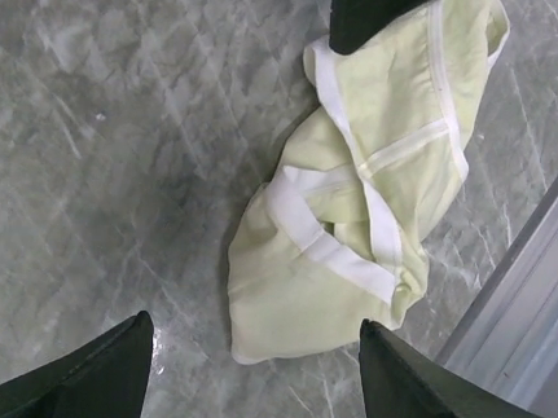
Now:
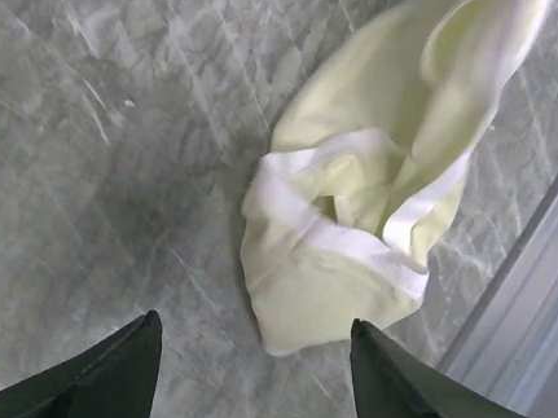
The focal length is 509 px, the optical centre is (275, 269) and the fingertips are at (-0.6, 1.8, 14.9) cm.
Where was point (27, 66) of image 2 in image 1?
out of view
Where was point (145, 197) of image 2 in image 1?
[116, 209]
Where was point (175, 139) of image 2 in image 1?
[147, 151]
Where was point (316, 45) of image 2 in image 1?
[294, 57]
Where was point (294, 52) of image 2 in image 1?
[271, 63]
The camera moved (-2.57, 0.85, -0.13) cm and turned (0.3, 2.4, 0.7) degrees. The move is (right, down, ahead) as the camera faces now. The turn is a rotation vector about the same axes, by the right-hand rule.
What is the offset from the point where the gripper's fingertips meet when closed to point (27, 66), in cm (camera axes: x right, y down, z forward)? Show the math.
Match in image 1: out of view, so can't triangulate
Depth by eye ≈ 22.5 cm
Right of the camera ≈ -11.1 cm
Down from the camera ≈ -9.1 cm
Offset = (right, down, depth) − fingertips = (-11.1, -9.1, 22.5) − (-0.6, 1.8, 14.9) = (-10.5, -10.9, 7.6) cm
Between the fingers? no
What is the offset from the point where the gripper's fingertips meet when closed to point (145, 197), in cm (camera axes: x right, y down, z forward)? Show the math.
Match in image 1: (116, 209)
Lens distortion: small
Without the rotation = (116, 209) rotated by (-0.3, -2.4, -0.7) degrees = (92, 213)
Shift in x = 92 − 145 = -53 px
Pixels from centre = 92 − 275 = -183 px
Depth = (focal length × move right − pixels from centre × move ahead) / shift = (509 × (-2.57) − (-183) × (-0.13)) / (-53) = (-1308.13 − 23.79) / (-53) = -1331.92 / (-53) = 25.1 cm
Right of the camera = (x − centre x) × depth / focal length = (145 − 275) × 25.1 / 509 = -6.4 cm
Down from the camera = (y − centre y) × depth / focal length = (197 − 269) × 25.1 / 509 = -3.6 cm
Offset = (right, down, depth) − fingertips = (-6.4, -3.6, 25.1) − (-0.6, 1.8, 14.9) = (-5.8, -5.4, 10.2) cm
Between the fingers? no
